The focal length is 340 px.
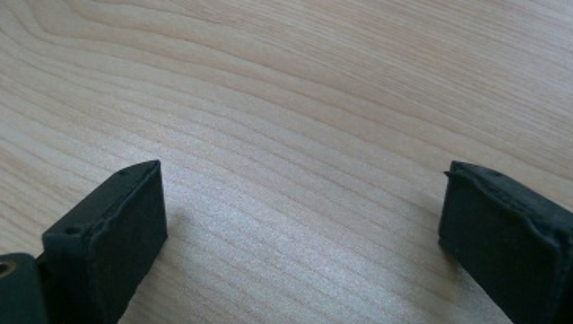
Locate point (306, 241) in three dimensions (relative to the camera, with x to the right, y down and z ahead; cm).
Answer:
(0.6, 2.4, 10.4)

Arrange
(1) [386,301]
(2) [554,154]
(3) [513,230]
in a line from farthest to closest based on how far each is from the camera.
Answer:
(2) [554,154]
(1) [386,301]
(3) [513,230]

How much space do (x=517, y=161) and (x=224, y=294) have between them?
0.345ft

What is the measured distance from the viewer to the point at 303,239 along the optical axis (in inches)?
4.12

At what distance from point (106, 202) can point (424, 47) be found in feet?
0.424

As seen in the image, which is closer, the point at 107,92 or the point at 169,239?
the point at 169,239

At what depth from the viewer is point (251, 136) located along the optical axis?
0.394ft

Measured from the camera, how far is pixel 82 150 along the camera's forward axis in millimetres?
116

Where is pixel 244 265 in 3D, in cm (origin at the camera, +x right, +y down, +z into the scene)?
(-1.2, 3.0, 10.1)

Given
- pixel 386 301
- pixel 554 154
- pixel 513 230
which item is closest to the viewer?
pixel 513 230

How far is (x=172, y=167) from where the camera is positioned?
0.374 ft

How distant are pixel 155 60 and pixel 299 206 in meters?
0.082

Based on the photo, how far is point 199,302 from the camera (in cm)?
9.6

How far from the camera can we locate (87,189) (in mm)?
109

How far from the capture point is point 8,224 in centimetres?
10.3

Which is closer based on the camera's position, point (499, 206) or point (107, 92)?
point (499, 206)

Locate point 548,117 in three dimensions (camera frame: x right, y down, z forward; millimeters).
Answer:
(95, -16, 126)

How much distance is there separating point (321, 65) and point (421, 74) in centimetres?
3.8

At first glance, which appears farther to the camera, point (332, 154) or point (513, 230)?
point (332, 154)

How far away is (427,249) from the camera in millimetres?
105

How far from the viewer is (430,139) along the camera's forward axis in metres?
0.121

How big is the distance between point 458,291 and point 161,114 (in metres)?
0.112

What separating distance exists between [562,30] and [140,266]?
0.181 meters
